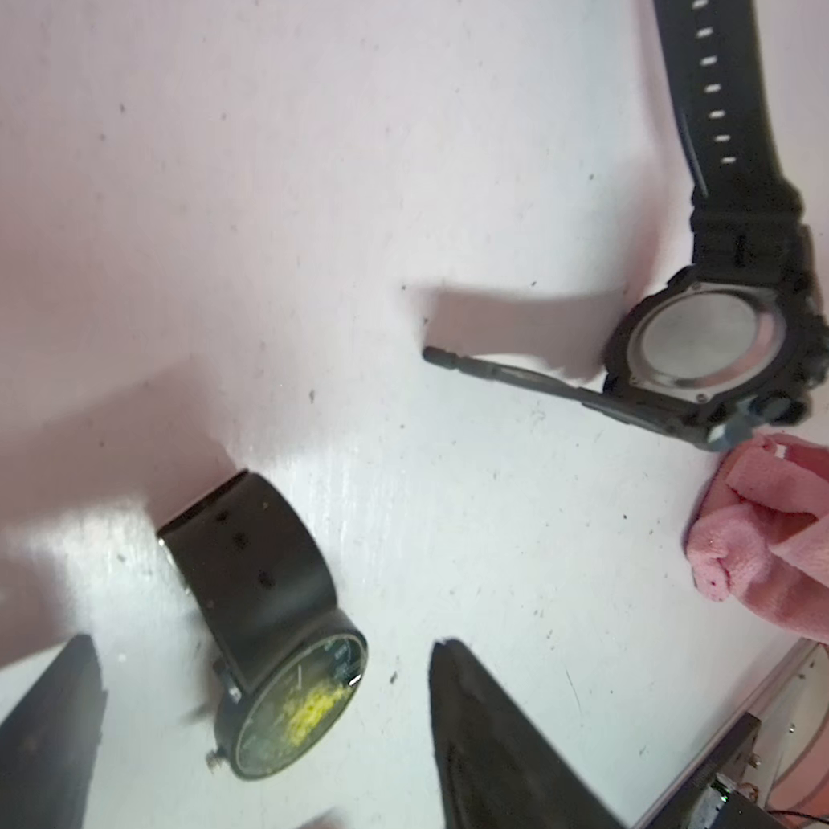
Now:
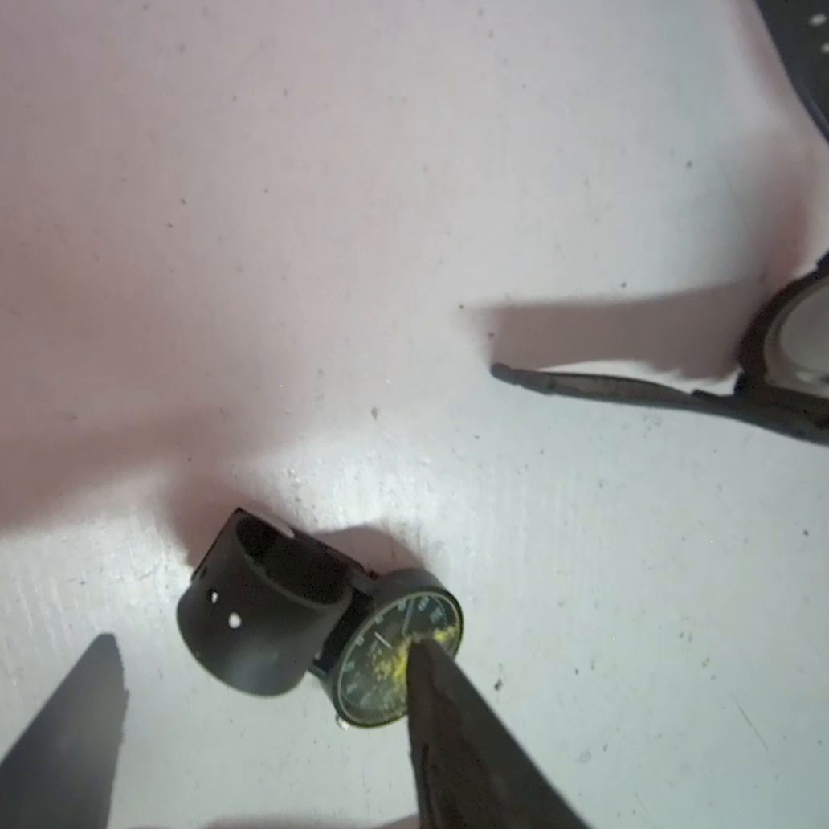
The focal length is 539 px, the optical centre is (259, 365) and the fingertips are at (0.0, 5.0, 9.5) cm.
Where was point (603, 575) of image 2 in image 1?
[487, 562]
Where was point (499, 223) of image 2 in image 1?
[444, 200]
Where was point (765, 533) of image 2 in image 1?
[600, 518]
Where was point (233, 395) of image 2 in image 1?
[161, 364]
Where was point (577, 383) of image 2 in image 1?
[510, 371]
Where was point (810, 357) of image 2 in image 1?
[665, 363]
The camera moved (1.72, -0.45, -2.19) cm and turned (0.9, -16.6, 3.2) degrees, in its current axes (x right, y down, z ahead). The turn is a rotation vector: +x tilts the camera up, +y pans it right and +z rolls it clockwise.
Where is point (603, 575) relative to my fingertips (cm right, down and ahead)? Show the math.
In image 1: (487, 562)
Lens distortion: small
With the camera's turn undone = (487, 562) rotated by (-0.9, 16.6, -3.2) degrees = (721, 591)
Disparity in x = 721 - 603 = 118 px
Pixels from centre = 721 - 259 = 462 px
Depth = (focal length * move right - pixels from centre * move ahead) / disparity = (539 * 1.72 - 462 * (-2.19)) / 118 = (927.08 - (-1011.78)) / 118 = 1938.86 / 118 = 16.4 cm
Right of the camera: about 10.5 cm
Down from the camera: about 6.0 cm
Offset = (right, down, depth) - fingertips = (10.5, 6.0, 16.4) - (0.0, 5.0, 9.5) = (10.5, 1.0, 6.9) cm
Would the fingertips close on that exact spot? no
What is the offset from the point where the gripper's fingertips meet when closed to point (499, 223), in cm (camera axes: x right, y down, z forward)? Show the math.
In image 1: (444, 200)
Lens distortion: small
With the camera's turn undone = (444, 200) rotated by (-0.9, 16.6, -3.2) degrees = (631, 168)
Disparity in x = 631 - 499 = 132 px
Pixels from centre = 631 - 259 = 372 px
Depth = (focal length * move right - pixels from centre * move ahead) / disparity = (539 * 1.72 - 372 * (-2.19)) / 132 = (927.08 - (-814.68)) / 132 = 1741.76 / 132 = 13.2 cm
Right of the camera: about 5.9 cm
Down from the camera: about -3.3 cm
Offset = (right, down, depth) - fingertips = (5.9, -3.3, 13.2) - (0.0, 5.0, 9.5) = (5.9, -8.3, 3.7) cm
Would the fingertips close on that exact spot? no
